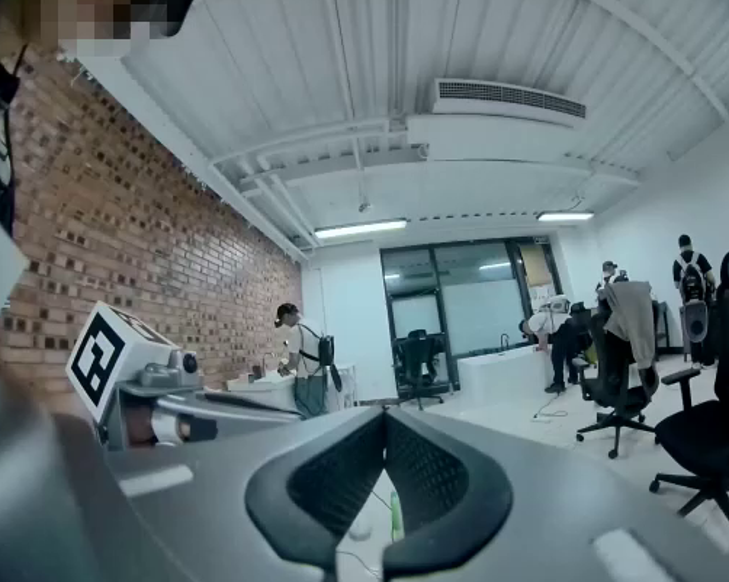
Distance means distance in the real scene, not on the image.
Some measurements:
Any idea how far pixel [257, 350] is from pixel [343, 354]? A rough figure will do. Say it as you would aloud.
One hundred forty-nine centimetres
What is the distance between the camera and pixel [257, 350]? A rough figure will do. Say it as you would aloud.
Two hundred sixteen centimetres
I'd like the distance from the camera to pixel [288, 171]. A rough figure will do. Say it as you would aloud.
Two hundred thirteen centimetres
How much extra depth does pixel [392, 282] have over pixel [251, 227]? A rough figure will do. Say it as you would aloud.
One hundred forty centimetres
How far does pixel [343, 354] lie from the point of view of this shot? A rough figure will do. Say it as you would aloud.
Three hundred thirty-seven centimetres
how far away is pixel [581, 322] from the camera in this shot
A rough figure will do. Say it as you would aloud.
Two hundred thirty-nine centimetres
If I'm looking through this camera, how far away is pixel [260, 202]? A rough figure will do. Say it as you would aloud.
Two hundred fifty-four centimetres
